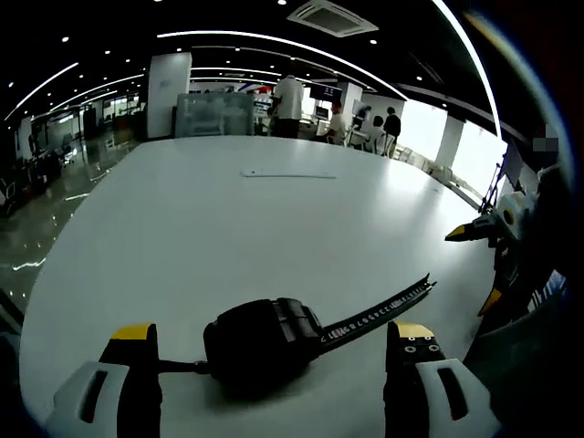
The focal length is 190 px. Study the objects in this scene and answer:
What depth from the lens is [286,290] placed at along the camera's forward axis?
21.5 centimetres

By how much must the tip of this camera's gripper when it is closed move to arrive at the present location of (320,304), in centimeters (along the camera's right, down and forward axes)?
(3.8, 2.6, 8.9)

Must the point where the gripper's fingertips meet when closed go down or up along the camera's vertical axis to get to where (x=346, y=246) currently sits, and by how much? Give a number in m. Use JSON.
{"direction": "up", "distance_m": 0.032}

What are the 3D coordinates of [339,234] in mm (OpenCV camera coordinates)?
(92, 8, 309)

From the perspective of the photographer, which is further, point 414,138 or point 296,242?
point 414,138

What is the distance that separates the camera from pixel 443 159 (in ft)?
12.846

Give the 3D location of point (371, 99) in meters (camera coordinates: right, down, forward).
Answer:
(3.184, -4.753, 5.300)

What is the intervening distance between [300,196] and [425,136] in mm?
6441

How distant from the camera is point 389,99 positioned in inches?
189.91

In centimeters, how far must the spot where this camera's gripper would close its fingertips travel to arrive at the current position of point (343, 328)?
10.0

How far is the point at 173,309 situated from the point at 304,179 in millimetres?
411

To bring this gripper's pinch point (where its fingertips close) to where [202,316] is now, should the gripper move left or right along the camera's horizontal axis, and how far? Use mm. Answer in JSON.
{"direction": "left", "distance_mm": 88}

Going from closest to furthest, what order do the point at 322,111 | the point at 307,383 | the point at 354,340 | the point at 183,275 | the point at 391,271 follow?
the point at 307,383, the point at 354,340, the point at 183,275, the point at 391,271, the point at 322,111

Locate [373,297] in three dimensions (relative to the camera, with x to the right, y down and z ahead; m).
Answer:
(0.114, 0.087, 0.217)

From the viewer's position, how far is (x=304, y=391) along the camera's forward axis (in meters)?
0.127

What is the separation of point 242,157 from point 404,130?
6623 mm

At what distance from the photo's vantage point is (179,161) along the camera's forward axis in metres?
0.494

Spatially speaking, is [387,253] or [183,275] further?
[387,253]

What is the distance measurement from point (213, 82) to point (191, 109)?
5907mm

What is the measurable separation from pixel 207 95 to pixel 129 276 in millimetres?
1150

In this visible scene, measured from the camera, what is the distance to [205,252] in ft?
0.798

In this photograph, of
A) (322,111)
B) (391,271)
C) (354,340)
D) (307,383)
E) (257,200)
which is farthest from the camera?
(322,111)

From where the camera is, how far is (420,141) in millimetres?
4479

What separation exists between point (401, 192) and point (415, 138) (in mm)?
6201

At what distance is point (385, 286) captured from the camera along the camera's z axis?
0.765 ft

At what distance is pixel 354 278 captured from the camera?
0.240 meters

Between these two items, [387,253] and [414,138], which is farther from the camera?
[414,138]
